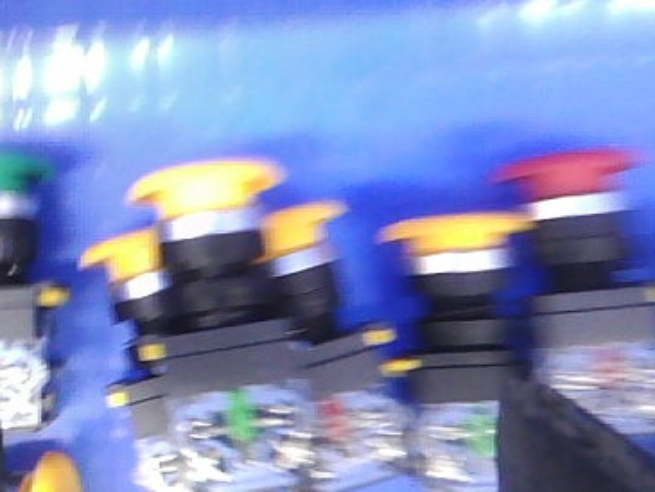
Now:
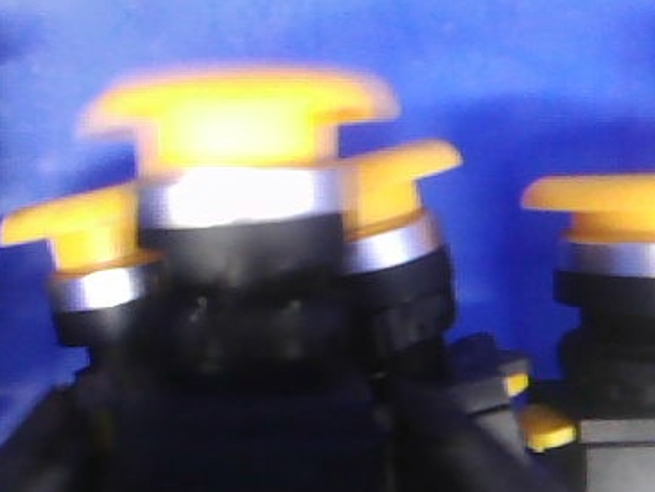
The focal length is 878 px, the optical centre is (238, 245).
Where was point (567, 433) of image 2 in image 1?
[405, 361]
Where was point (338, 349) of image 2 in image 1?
[262, 296]
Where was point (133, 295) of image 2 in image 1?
[159, 288]
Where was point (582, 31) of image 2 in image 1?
[416, 141]
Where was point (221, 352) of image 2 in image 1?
[202, 296]
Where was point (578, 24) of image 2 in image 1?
[414, 137]
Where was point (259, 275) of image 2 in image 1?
[219, 256]
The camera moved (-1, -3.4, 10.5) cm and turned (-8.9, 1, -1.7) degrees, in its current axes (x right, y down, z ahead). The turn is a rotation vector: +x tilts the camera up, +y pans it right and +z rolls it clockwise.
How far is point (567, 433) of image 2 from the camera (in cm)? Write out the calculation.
Same point in image 1: (405, 361)
Lens distortion: small
Without the rotation = (405, 361) rotated by (8.9, -1, 1.7) degrees = (386, 228)
Disparity in y = 228 − 433 = -205 px
Pixels from centre = 228 − 245 = -17 px
Depth = (focal length × move down − pixels from centre × move ahead) / disparity = (878 × (-3.4) − (-17) × 10.5) / (-205) = (-2985.2 − (-178.5)) / (-205) = -2806.7 / (-205) = 13.7 cm
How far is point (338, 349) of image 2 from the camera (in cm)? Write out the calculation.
Same point in image 1: (262, 296)
Lens distortion: small
Without the rotation = (262, 296) rotated by (8.9, -1, 1.7) degrees = (247, 160)
Disparity in y = 160 − 349 = -189 px
Pixels from centre = 160 − 245 = -85 px
Depth = (focal length × move down − pixels from centre × move ahead) / disparity = (878 × (-3.4) − (-85) × 10.5) / (-189) = (-2985.2 − (-892.5)) / (-189) = -2092.7 / (-189) = 11.1 cm
